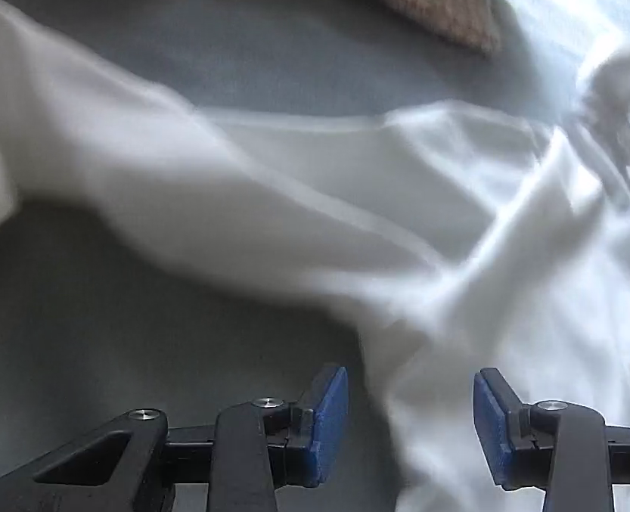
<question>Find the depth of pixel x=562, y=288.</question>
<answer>262 millimeters.</answer>
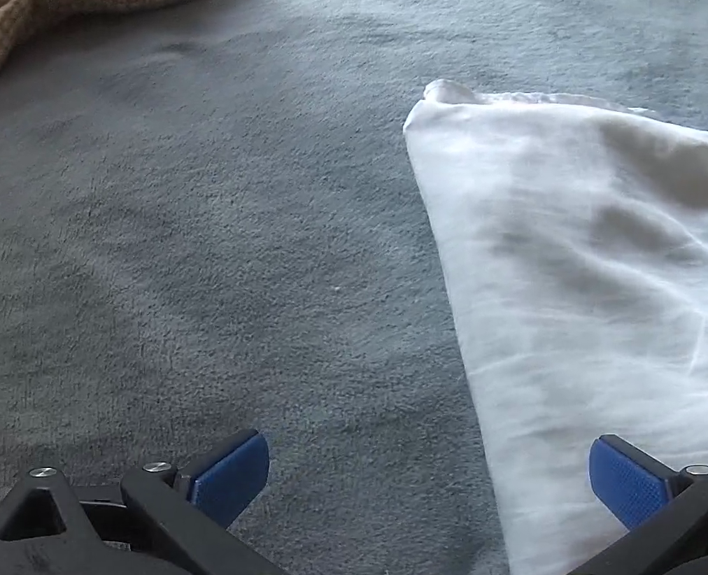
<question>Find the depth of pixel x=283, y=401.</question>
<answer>203 millimeters.</answer>
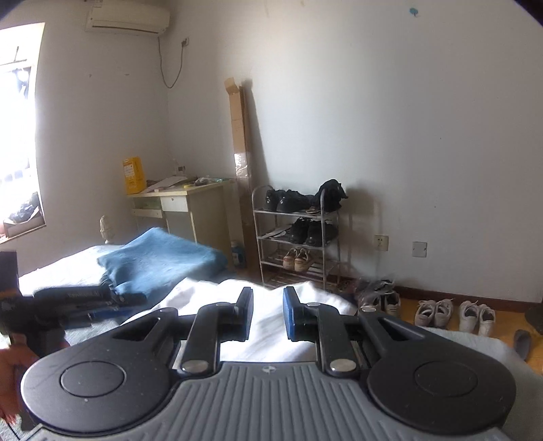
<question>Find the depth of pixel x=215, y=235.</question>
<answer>1494 millimeters.</answer>
